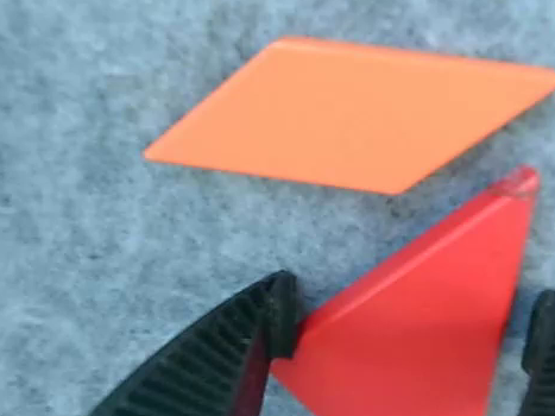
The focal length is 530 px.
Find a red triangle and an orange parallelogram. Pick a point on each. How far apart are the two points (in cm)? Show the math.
Red triangle: at (423, 365), depth ~ 11.0 cm
Orange parallelogram: at (352, 115), depth ~ 9.2 cm
Difference across the image ~ 5.1 cm
Depth difference = 11.0 - 9.2 = 1.8 cm
Distance = sqrt(difference across the image**2 + depth difference**2) = sqrt(5.1**2 + 1.8**2) = 5.4 cm
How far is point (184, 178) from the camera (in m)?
0.109
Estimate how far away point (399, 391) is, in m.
0.114
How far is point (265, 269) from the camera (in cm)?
11.5
